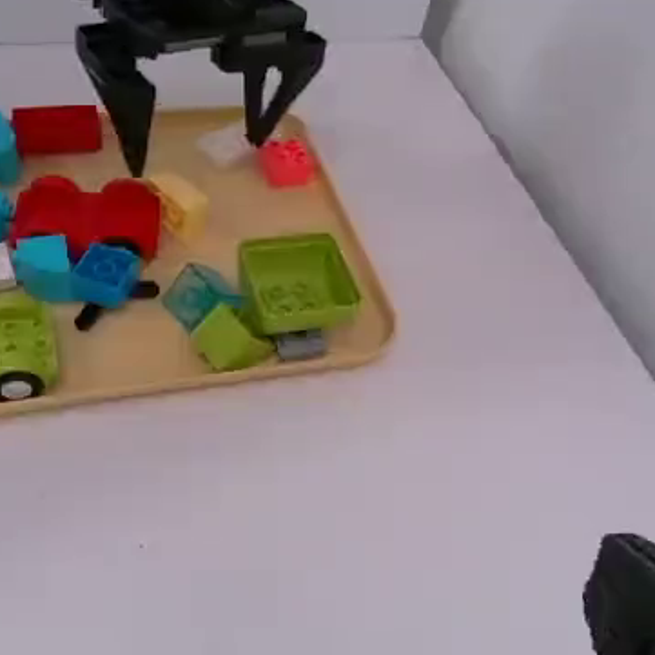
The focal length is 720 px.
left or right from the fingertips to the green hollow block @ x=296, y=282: Right
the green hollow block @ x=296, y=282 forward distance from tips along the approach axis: 13.3 inches
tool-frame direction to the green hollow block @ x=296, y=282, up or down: Down
